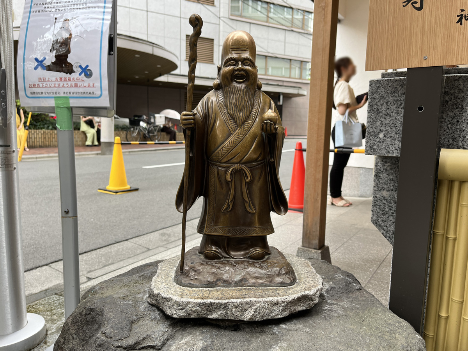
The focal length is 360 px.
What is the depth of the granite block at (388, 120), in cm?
178.4
